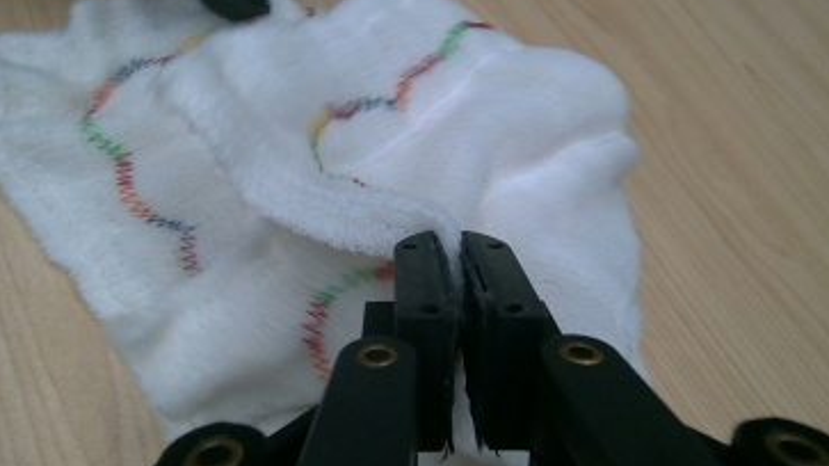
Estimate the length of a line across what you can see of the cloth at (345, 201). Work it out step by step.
Physical size ≈ 18.4 cm
Opposite edges: (29, 223), (621, 182)
Apparent size = √((621 − 29)² + (223 − 182)²) = 593 px
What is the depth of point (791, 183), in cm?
21.1
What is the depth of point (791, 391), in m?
0.17
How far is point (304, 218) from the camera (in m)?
0.12
